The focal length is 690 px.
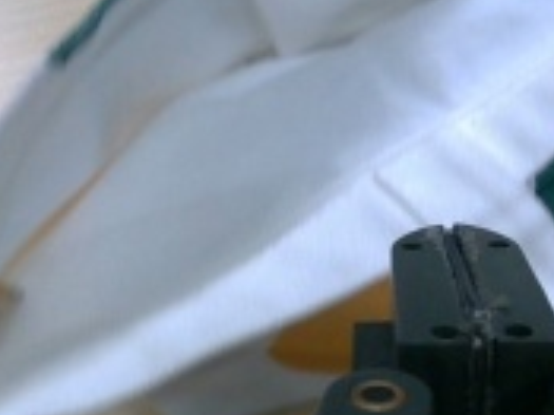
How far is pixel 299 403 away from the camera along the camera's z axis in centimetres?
24.6

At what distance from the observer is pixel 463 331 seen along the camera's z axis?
0.256 ft

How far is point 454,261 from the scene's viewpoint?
0.10 meters

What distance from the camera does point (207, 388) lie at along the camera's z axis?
23.8 centimetres

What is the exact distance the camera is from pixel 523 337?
0.245 feet

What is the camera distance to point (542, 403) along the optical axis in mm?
74

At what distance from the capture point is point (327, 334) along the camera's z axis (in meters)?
0.21

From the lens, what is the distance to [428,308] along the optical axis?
8.4cm
